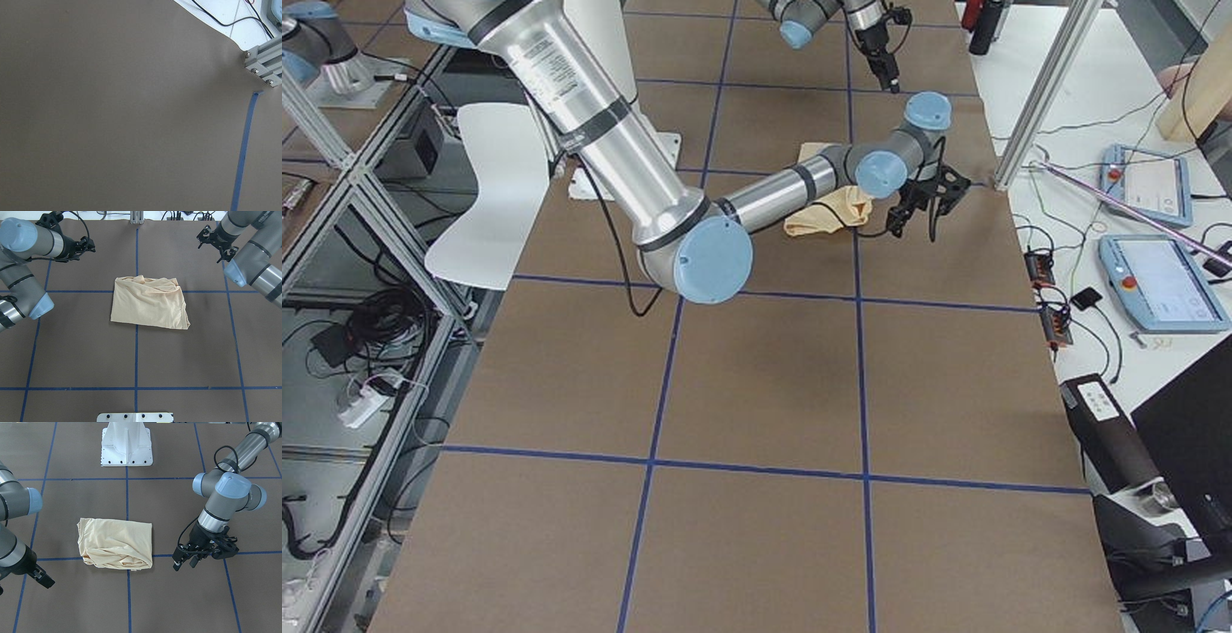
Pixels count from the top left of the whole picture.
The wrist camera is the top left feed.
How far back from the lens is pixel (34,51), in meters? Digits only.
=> 0.277
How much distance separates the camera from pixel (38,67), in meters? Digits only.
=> 0.275
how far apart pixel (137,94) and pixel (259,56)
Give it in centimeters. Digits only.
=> 19.6
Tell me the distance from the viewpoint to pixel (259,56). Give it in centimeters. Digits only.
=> 39.2
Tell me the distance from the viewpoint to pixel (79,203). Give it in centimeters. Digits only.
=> 25.9
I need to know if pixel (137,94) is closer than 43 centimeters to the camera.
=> yes
